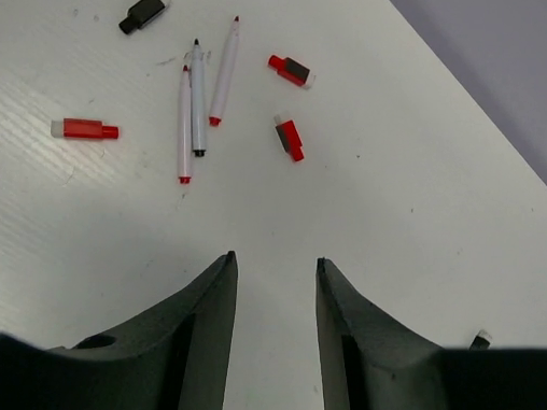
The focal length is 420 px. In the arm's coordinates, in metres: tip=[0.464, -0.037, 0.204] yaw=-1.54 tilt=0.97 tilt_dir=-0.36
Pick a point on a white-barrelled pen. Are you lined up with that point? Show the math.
White-barrelled pen: pixel (228, 56)
Where the gripper would land if lowered straight down: (165, 235)
Error right in the image ≈ 0.044 m
Error up in the image ≈ 0.140 m
Image right, in the arm's axes = (cos(yaw), sin(yaw)) = (cos(-1.54), sin(-1.54)) = (0.031, -1.000)
Image up, in the arm's axes = (-sin(yaw), cos(yaw)) = (1.000, 0.031)
Move = error right × image right + error up × image up = 0.044 × (0.031, -1.000) + 0.140 × (1.000, 0.031) = (0.141, -0.040) m
Goal = tip + move = (0.464, -0.037) + (0.141, -0.040) = (0.605, -0.077) m
Distance to move = √(0.141² + (-0.040)²) = 0.147 m
Lined up (within 0.02 m)? 0.147 ≥ 0.02, so no
